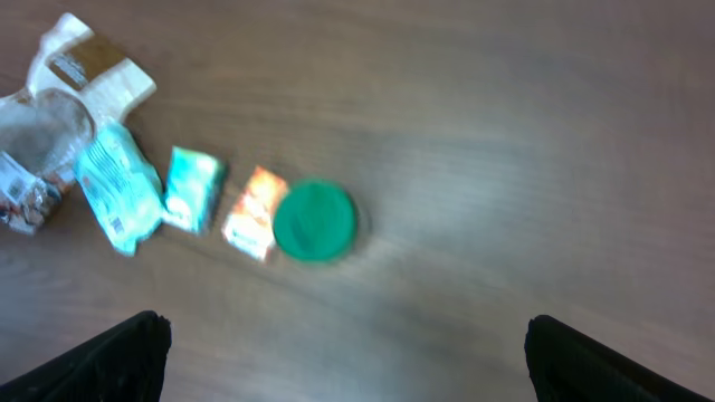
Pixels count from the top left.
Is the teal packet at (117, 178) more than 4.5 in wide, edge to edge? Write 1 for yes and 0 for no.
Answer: 0
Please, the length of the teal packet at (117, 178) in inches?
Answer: 4.3
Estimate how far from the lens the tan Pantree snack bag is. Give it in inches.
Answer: 15.7
